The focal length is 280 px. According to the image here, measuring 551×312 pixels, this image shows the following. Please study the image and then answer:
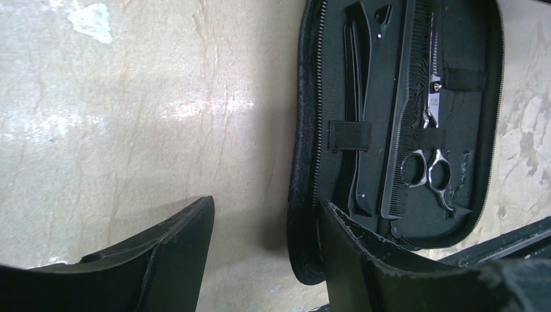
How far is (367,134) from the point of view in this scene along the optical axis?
0.18 meters

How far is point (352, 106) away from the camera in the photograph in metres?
0.17

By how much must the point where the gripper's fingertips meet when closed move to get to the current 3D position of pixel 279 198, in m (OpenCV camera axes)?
(0.007, 0.000, 0.022)

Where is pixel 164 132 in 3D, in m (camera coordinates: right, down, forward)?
(-0.059, -0.013, 0.142)

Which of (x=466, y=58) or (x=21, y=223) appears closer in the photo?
(x=21, y=223)

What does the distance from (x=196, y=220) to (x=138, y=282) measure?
0.153ft

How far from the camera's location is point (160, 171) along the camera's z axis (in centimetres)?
14.2

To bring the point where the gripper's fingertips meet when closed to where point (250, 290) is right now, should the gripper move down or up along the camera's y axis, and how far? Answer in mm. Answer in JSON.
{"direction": "down", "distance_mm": 55}

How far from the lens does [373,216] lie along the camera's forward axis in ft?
0.62

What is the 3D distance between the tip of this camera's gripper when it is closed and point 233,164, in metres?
0.03

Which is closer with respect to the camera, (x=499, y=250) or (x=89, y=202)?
(x=89, y=202)

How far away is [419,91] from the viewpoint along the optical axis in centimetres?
20.0

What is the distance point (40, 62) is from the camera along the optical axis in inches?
4.71

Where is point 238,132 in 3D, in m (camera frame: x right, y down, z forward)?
(-0.023, -0.014, 0.157)

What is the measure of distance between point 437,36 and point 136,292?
9.40 inches

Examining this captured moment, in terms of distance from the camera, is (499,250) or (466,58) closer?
(466,58)

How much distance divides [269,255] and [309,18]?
0.14 metres

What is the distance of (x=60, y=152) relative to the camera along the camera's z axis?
0.12 m

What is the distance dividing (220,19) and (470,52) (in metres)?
0.20

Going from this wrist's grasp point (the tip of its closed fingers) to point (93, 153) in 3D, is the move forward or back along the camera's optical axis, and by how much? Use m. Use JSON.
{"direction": "back", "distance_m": 0.019}

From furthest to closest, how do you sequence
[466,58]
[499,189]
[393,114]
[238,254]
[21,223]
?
[499,189]
[466,58]
[393,114]
[238,254]
[21,223]

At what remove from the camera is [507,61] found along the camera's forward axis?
0.846 ft

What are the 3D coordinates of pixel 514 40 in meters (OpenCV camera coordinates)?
(0.222, -0.111, 0.260)

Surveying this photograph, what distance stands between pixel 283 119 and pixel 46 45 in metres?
0.12

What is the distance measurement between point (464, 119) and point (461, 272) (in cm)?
22.8

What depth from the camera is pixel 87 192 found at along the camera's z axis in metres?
0.13

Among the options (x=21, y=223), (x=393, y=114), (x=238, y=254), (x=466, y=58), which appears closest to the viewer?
(x=21, y=223)
